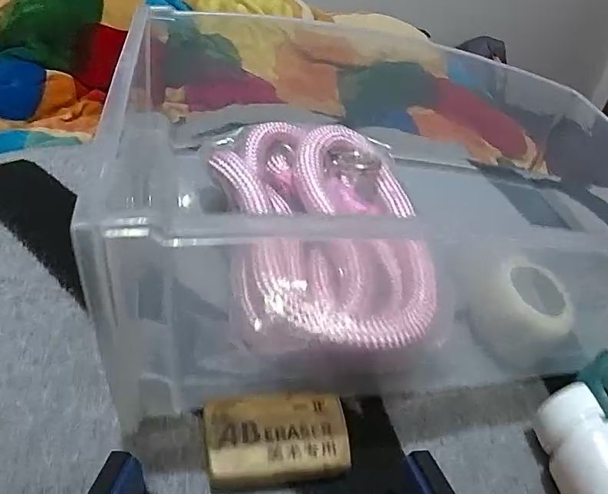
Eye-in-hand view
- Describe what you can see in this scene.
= A clear plastic bin sits on a grey and black fabric surface, with a bundle of pink cord in clear wrapping and a pale ring-shaped roll seen in or through it. A tan eraser lies in front of the bin and a white bottle is at the lower right. A brightly coloured, patterned cloth is in the background.
- Can you estimate how far the colourful blanket at (24, 57) is from the pale tape roll at (525, 303), in mm? A rough figure will do.
= 613
- the depth at the tan eraser at (278, 447), in mm? A rough figure will do.
= 118
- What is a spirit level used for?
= It is used to check whether a surface is perfectly horizontal or vertical.
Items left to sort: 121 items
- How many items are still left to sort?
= There are 121 items left to sort.
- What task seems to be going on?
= Possibly sorting small items with a bin.
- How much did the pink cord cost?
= Can't tell from the photo.
